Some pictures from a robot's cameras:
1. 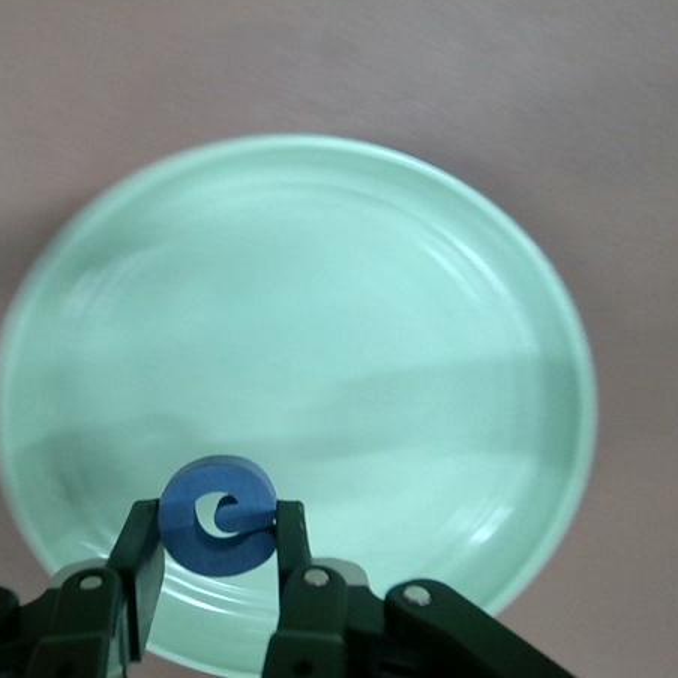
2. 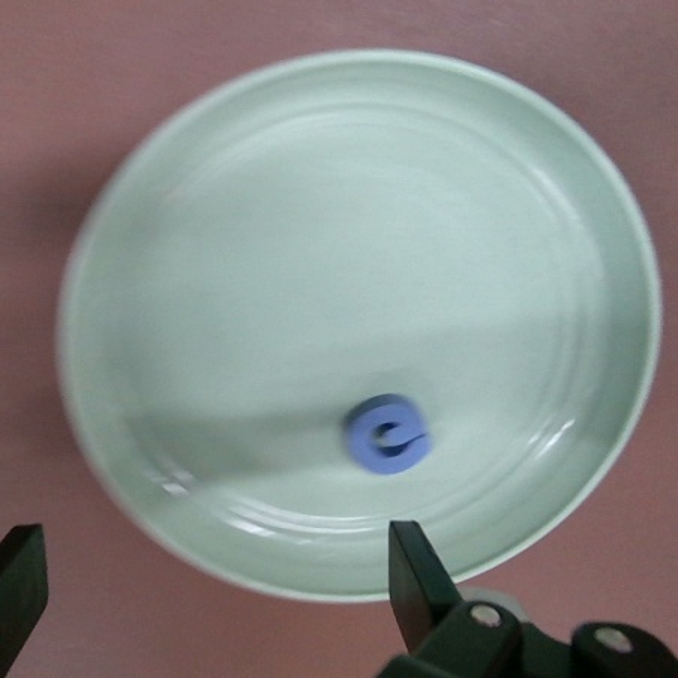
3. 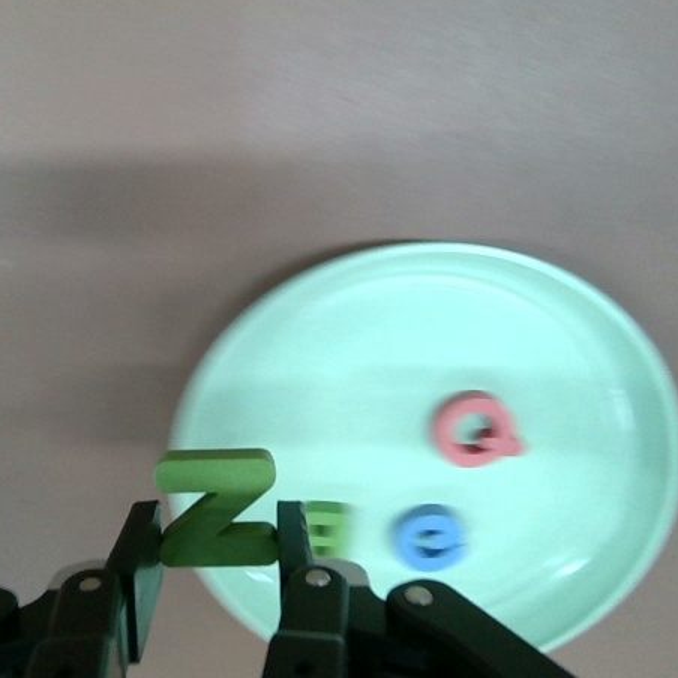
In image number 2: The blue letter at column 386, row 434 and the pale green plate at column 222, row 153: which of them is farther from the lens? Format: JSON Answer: {"estimate": "blue letter"}
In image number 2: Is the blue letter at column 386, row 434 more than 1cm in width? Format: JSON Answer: {"estimate": true}
